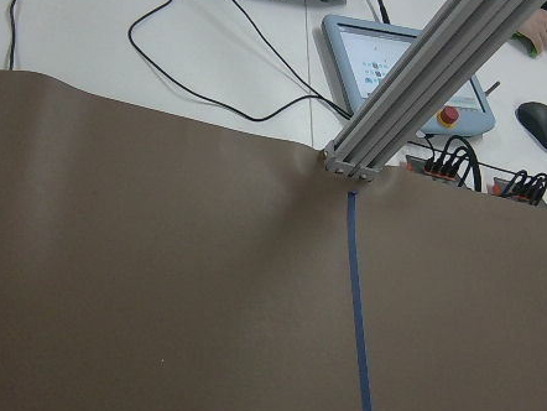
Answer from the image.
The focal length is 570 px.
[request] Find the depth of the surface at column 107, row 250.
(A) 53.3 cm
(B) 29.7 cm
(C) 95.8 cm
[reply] (A)
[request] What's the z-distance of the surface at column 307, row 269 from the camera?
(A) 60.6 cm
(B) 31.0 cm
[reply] (A)
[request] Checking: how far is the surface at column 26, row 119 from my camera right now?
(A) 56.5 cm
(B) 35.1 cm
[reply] (A)
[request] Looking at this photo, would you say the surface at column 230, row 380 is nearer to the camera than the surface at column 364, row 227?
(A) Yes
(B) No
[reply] (A)
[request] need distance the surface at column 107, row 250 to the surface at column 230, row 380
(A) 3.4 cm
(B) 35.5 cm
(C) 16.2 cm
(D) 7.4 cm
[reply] (C)
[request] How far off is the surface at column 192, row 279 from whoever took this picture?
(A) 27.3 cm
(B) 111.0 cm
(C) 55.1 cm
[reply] (C)
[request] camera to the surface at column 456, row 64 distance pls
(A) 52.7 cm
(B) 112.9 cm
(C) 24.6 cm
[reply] (A)
